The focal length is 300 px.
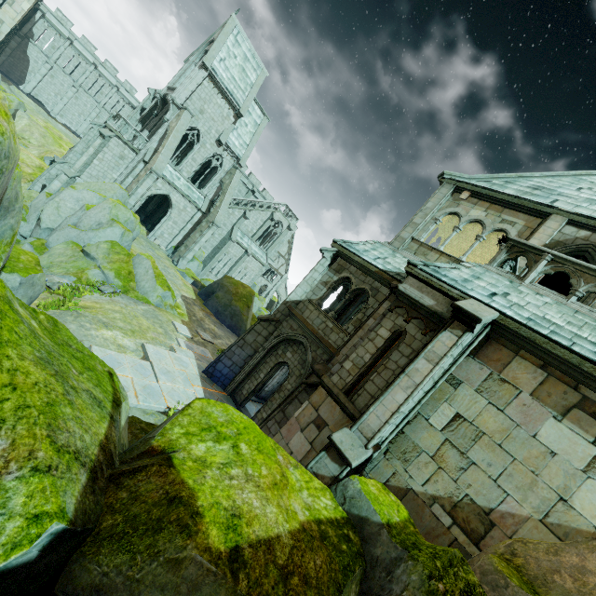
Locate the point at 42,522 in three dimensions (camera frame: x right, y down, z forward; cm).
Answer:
(-132, 116, 154)

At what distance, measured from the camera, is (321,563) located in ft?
8.89

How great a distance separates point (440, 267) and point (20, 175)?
32.0ft

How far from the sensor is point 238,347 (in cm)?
1351

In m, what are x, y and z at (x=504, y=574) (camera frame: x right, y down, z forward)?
(2.68, 3.59, 3.87)

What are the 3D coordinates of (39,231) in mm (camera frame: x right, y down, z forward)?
(-18265, -4706, 21062)

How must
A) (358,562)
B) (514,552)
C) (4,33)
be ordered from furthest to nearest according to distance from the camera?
1. (4,33)
2. (514,552)
3. (358,562)

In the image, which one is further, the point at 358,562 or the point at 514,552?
the point at 514,552

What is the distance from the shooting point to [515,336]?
684cm

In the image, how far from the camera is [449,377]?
24.1 feet

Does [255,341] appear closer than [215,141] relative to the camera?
Yes

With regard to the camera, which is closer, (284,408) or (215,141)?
(284,408)

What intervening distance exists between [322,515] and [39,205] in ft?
95.5

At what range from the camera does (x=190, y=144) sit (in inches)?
1235

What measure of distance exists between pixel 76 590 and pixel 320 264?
12.4 meters

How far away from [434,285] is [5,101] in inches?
356

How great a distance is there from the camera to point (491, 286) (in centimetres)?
801

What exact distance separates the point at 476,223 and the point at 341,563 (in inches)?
508

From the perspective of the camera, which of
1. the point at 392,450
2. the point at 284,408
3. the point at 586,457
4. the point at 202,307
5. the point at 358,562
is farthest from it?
the point at 202,307

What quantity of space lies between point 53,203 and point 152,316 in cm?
1401

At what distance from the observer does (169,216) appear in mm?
30453

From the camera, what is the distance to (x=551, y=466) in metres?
5.80

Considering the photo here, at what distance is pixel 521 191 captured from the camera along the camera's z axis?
12.5 metres
